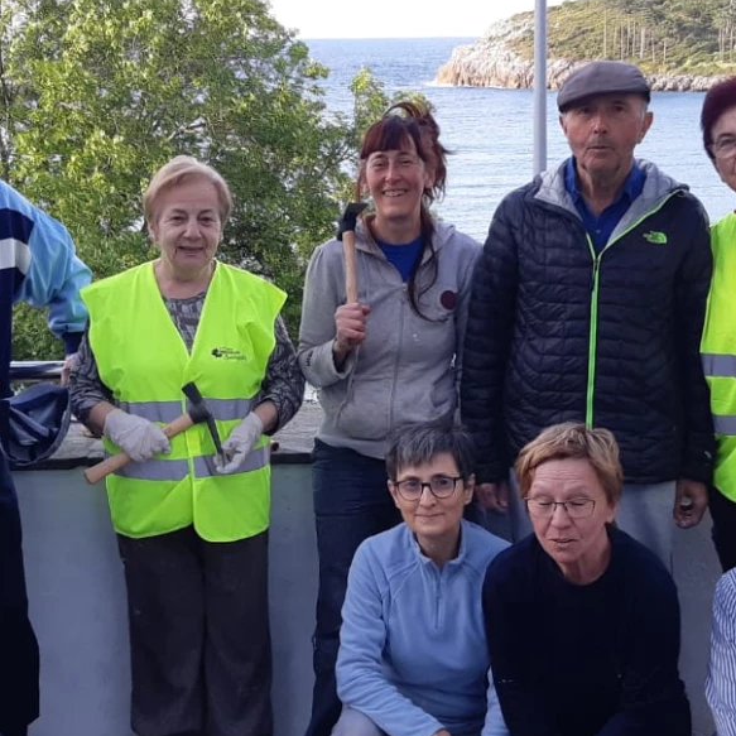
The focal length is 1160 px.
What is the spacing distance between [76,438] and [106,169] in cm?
1555

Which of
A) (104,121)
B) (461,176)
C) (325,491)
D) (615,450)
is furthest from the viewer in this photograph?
(461,176)

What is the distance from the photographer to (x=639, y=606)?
2402 mm

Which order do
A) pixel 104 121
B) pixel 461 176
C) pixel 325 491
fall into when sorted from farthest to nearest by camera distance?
1. pixel 461 176
2. pixel 104 121
3. pixel 325 491

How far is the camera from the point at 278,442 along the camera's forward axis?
3.22 m

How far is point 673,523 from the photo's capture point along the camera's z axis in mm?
2766

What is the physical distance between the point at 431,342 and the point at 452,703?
0.85 m

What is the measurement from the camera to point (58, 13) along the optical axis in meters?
20.3

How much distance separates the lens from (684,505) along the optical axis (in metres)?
2.72

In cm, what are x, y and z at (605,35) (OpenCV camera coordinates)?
(1145, -1602, 5572)

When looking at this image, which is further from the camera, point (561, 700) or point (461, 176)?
point (461, 176)

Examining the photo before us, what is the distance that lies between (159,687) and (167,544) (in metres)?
0.40

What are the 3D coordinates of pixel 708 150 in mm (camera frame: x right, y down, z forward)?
(777, -495, 2640)

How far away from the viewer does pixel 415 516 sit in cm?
258

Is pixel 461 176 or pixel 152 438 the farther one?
pixel 461 176

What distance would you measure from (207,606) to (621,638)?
1058 mm

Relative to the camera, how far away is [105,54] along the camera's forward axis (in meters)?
18.6

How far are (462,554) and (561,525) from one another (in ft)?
1.21

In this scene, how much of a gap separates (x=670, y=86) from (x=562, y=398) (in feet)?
162

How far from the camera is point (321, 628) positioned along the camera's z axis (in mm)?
2918

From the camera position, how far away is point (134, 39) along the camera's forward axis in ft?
61.3

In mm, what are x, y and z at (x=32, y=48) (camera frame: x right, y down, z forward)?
(-5891, -5603, 20120)
